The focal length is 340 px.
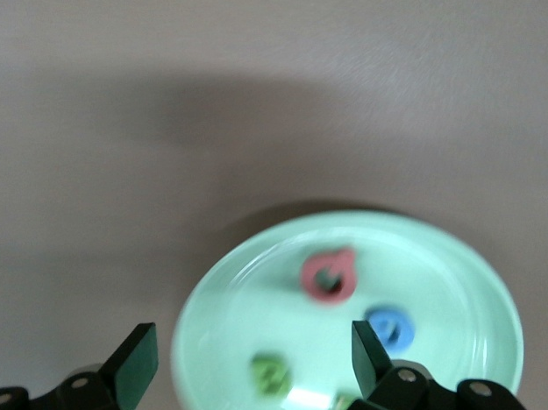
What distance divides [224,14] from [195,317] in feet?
0.564

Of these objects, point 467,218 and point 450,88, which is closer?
point 450,88

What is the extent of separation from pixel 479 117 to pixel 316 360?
0.181m

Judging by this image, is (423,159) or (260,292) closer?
(423,159)

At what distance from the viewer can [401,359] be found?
22.2 centimetres

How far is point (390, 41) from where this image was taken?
0.562ft

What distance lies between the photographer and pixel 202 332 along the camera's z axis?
0.707 feet

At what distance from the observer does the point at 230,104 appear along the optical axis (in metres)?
0.187

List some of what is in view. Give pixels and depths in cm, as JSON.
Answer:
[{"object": "green letter", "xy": [272, 375], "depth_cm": 23.4}, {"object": "blue letter", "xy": [390, 326], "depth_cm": 21.7}, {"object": "red letter", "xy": [327, 275], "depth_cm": 20.3}]

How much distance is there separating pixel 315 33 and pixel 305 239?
4.42 inches

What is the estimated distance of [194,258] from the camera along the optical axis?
218 mm

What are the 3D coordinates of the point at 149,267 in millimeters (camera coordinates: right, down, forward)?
(-82, 41, 222)

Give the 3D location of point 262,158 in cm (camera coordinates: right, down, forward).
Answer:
(-0.7, -2.7, 19.5)

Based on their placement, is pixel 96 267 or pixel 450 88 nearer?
pixel 450 88

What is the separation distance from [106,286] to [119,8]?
17.0 centimetres

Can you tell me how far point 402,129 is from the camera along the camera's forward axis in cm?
18.4

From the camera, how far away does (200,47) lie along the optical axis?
0.586 ft

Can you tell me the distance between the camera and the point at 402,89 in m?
0.178
